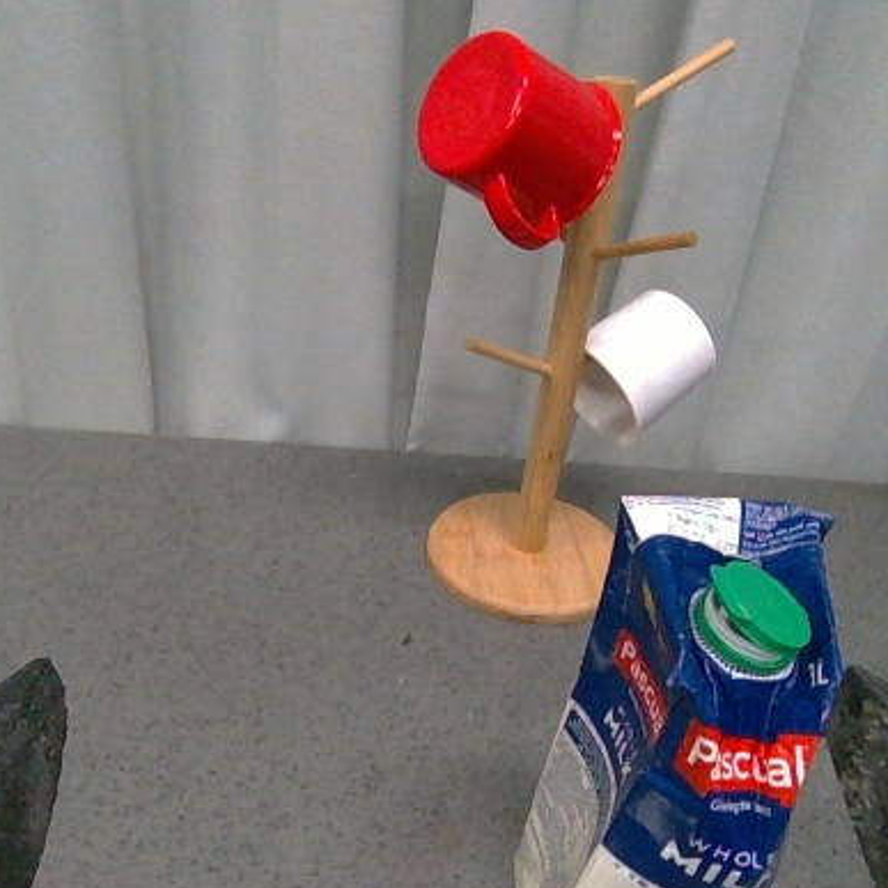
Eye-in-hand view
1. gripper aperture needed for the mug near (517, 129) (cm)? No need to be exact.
about 9 centimeters
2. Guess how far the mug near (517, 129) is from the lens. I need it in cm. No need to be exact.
about 39 centimeters
